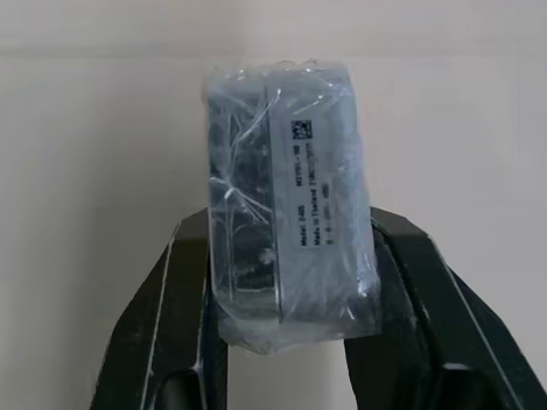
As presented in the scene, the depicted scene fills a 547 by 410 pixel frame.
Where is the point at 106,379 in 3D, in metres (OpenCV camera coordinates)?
(-0.020, 0.021, 0.056)

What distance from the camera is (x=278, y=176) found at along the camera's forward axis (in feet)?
0.228

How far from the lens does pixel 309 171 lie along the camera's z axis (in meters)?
0.070

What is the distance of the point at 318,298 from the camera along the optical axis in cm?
6.6

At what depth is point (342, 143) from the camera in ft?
0.235

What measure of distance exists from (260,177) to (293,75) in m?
0.018

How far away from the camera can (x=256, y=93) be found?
0.073 metres

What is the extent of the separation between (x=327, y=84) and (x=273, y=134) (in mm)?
12

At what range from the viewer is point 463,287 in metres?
0.067

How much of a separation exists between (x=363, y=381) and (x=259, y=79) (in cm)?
5.2

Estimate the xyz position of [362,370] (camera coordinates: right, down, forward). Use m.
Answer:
(0.014, 0.027, 0.078)

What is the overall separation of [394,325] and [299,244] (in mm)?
17

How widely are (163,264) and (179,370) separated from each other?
1.9cm

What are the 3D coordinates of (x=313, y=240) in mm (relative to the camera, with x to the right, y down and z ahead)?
(6, 5, 68)

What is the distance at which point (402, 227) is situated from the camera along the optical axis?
79 mm

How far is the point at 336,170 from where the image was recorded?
0.231ft

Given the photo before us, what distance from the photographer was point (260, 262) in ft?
0.219
